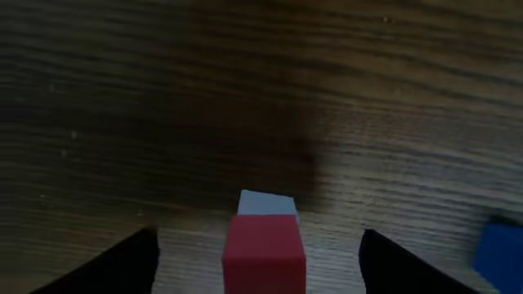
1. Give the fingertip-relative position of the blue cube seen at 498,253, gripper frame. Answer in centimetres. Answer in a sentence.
Move 11.2 cm right, 2.4 cm down and 2.5 cm forward.
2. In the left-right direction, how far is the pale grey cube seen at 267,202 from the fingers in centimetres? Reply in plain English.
Roughly 0.3 cm right for the pale grey cube seen at 267,202.
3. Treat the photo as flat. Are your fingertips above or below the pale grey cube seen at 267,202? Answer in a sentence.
In the photo, the fingertips are below the pale grey cube seen at 267,202.
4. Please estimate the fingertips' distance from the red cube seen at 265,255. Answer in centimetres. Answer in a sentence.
The red cube seen at 265,255 is 1.7 cm away.
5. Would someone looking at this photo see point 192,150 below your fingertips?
No.
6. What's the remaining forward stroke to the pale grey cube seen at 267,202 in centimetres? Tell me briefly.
Around 2.7 cm forward.
